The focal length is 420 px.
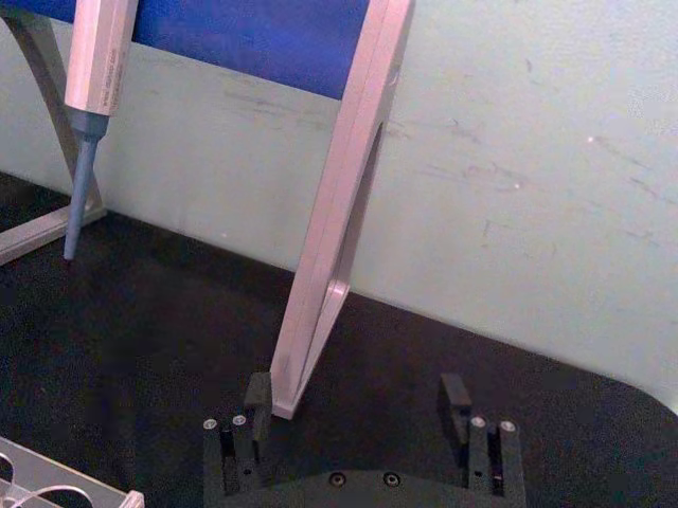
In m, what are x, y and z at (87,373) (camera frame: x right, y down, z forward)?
(-0.173, 0.083, 0.287)

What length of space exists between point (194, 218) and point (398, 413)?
0.963ft

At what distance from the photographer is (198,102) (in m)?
0.395

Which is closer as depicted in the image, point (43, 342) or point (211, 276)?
point (43, 342)

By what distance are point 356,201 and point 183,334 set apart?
0.576 feet

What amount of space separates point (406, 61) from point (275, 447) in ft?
0.998

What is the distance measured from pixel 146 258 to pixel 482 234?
1.061 ft

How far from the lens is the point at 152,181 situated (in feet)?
1.465

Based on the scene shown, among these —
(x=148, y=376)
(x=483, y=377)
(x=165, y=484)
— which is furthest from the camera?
(x=483, y=377)

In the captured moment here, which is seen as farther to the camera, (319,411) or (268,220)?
(268,220)

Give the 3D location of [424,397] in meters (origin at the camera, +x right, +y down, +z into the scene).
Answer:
(0.071, 0.116, 0.336)

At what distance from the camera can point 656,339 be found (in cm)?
39.2

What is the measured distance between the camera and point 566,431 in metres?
0.337

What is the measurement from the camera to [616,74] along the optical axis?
30.6cm

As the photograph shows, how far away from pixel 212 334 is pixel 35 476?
0.185 m

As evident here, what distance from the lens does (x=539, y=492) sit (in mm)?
285

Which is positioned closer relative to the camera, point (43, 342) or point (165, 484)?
point (165, 484)

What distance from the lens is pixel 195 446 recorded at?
26.0cm

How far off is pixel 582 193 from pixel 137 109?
16.56 inches

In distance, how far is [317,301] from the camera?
26.3cm

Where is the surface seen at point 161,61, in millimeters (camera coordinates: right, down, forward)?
(-163, -180, 386)

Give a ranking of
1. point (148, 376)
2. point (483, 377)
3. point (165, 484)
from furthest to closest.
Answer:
point (483, 377) > point (148, 376) > point (165, 484)

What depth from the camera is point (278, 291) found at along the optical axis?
40.9 centimetres
